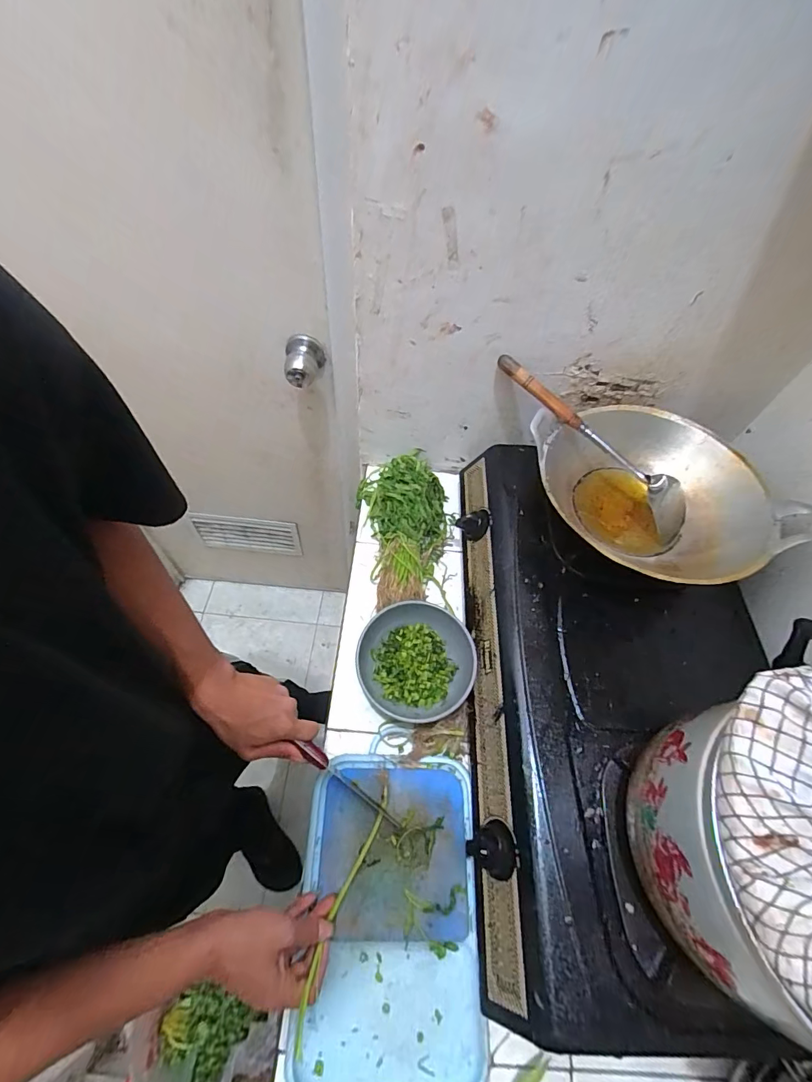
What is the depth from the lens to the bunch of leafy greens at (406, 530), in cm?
70.3
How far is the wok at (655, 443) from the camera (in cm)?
59.3
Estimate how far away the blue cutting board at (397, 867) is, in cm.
50.4
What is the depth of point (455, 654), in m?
0.57
